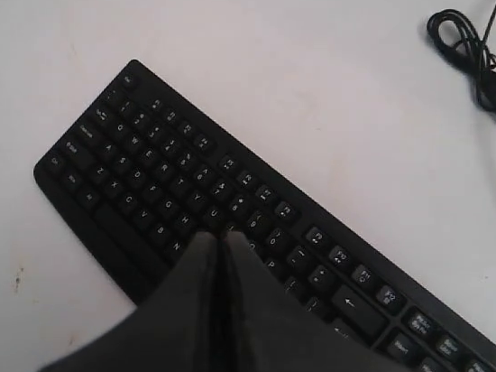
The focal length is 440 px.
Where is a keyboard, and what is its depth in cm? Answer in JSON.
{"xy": [144, 172], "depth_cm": 35.7}
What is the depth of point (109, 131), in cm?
37.9
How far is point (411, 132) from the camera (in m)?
0.34
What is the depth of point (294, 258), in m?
0.30
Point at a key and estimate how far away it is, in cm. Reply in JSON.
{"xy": [367, 319], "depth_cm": 28.3}
